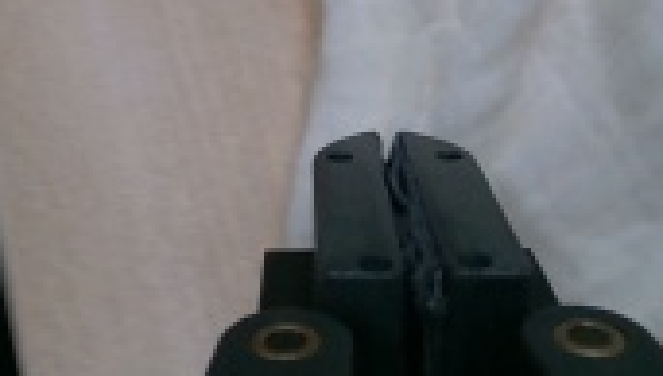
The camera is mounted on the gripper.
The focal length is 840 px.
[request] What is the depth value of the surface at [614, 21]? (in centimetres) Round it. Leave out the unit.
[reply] 12
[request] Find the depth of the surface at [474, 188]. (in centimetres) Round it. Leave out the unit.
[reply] 9
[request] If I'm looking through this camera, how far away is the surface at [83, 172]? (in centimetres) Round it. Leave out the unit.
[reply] 12
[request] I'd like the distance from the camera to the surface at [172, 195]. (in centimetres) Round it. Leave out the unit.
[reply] 12
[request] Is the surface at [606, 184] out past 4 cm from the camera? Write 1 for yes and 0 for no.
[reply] 1
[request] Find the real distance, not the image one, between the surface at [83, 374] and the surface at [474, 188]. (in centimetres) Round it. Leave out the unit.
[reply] 6
